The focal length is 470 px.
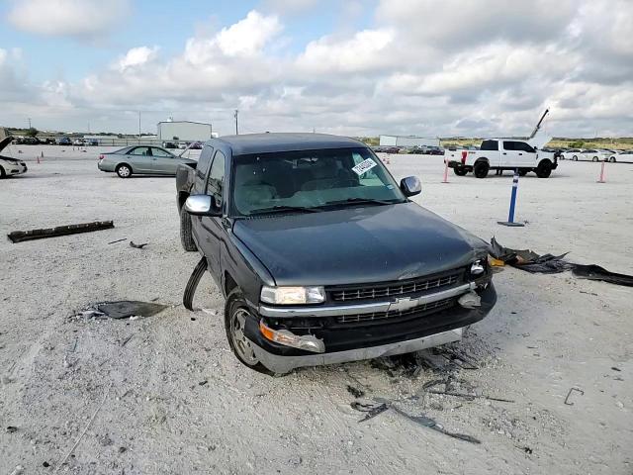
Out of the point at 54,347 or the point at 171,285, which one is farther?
the point at 171,285

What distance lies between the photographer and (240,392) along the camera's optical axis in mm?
3365

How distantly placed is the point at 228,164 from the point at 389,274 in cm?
209

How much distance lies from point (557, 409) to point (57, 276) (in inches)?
223

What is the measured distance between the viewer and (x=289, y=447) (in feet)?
9.12

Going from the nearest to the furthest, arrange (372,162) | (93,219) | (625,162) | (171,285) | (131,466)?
(131,466)
(372,162)
(171,285)
(93,219)
(625,162)

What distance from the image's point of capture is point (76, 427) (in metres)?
2.94

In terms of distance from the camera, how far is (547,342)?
4.15 metres

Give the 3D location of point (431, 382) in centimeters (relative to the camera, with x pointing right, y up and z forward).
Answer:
(85, -107, 347)

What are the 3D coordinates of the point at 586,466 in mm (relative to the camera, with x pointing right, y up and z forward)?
(1481, -1258, 2588)

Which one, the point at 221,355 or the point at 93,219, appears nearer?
the point at 221,355

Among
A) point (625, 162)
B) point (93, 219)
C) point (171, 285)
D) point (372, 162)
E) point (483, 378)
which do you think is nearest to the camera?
point (483, 378)

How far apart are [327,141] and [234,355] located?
2.31 m

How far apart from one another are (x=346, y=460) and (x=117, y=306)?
129 inches

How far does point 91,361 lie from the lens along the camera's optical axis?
377cm

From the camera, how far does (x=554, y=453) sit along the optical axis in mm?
2697

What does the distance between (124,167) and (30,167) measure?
8.35m

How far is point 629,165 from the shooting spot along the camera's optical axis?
40125 mm

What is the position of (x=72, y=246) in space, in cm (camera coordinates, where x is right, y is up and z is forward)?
(-387, -15, 748)

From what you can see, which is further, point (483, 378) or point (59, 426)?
point (483, 378)

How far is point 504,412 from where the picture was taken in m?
3.11

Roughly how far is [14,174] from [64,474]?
2038 centimetres

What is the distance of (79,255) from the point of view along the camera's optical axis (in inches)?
274
